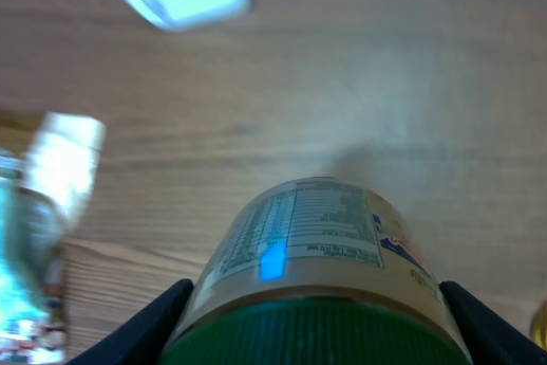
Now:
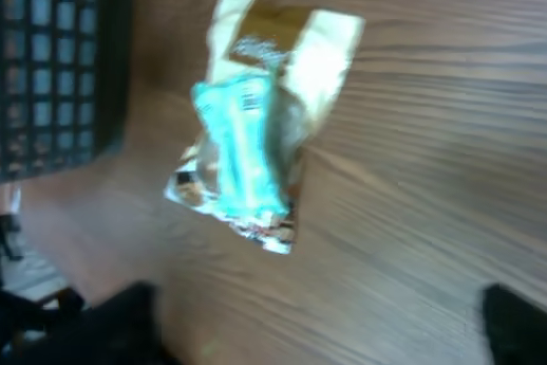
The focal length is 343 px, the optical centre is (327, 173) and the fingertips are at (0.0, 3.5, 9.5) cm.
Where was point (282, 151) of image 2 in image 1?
[34, 252]
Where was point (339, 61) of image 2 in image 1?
[86, 160]
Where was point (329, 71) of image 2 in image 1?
[77, 169]
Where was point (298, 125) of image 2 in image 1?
[50, 221]
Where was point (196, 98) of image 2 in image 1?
out of view
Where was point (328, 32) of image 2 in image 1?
[68, 133]
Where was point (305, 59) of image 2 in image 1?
[47, 161]
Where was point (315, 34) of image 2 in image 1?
[53, 136]
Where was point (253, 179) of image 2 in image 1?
out of view
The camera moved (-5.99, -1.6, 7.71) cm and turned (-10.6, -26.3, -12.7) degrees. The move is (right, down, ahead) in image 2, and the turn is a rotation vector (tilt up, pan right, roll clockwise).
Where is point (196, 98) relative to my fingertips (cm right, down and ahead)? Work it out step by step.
Same point in image 1: out of view, so can't triangulate
Depth by eye ≈ 30.4 cm
Right of the camera = (x − centre x) × depth / focal length = (196 − 327) × 30.4 / 343 = -11.6 cm
Down from the camera = (y − centre y) × depth / focal length = (98 − 173) × 30.4 / 343 = -6.6 cm
From the fingertips = (right, down, depth) − fingertips = (-11.6, -6.6, 30.4) − (0.0, 3.5, 9.5) = (-11.6, -10.1, 20.9) cm
Is that point where the fingertips would close? no
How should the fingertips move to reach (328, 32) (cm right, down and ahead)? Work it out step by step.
Same point in image 1: (68, 133)
Lens distortion: small
With the camera's turn undone = (68, 133) rotated by (10.6, 26.3, 12.7) degrees = (273, 47)
Parallax in x = 273 − 328 = -55 px
Pixels from centre = 273 − 327 = -54 px
Depth = (focal length × move right − pixels from centre × move ahead) / parallax = (343 × (-5.99) − (-54) × 7.71) / (-55) = (-2054.57 − (-416.34)) / (-55) = -1638.23 / (-55) = 29.8 cm
Right of the camera = (x − centre x) × depth / focal length = (328 − 327) × 29.8 / 343 = 0.1 cm
Down from the camera = (y − centre y) × depth / focal length = (32 − 173) × 29.8 / 343 = -12.3 cm
From the fingertips = (right, down, depth) − fingertips = (0.1, -12.3, 29.8) − (0.0, 3.5, 9.5) = (0.1, -15.8, 20.3) cm
Is that point where the fingertips would close? no
